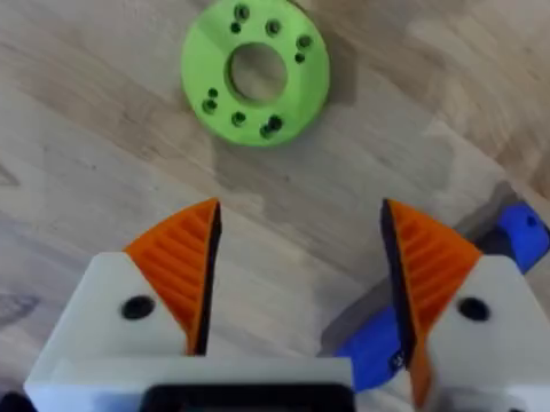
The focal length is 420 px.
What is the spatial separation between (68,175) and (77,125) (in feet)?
0.13

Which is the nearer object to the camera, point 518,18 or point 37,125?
point 518,18

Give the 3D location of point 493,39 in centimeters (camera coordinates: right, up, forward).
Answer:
(13.7, 10.5, 25.4)

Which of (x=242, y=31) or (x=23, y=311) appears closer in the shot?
(x=242, y=31)

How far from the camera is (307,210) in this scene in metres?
0.31

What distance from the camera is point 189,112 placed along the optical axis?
0.921 feet

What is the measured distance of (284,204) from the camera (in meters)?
0.31

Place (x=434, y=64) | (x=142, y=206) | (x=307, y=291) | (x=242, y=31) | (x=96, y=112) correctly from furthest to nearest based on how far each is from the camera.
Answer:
(x=307, y=291)
(x=142, y=206)
(x=96, y=112)
(x=434, y=64)
(x=242, y=31)

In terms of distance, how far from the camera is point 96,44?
0.864 feet

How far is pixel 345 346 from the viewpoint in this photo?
34.2 cm

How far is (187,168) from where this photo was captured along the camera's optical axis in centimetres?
29.8

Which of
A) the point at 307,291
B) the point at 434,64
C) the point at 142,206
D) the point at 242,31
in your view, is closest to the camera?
the point at 242,31

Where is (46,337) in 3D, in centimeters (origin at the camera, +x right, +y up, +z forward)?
(-19.5, -11.2, 37.2)

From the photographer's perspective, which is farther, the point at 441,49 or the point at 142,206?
the point at 142,206

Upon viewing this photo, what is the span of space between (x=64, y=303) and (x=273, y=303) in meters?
0.17

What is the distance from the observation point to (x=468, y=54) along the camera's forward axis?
0.26 m

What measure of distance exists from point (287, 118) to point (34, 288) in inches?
9.82

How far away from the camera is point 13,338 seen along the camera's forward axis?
1.224 ft

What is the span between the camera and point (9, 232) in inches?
12.81

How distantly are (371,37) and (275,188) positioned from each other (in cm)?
12.0

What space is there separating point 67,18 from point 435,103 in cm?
23.6

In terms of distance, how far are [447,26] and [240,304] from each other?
256mm

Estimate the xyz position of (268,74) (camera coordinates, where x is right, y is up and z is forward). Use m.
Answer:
(-0.004, 0.083, 0.266)
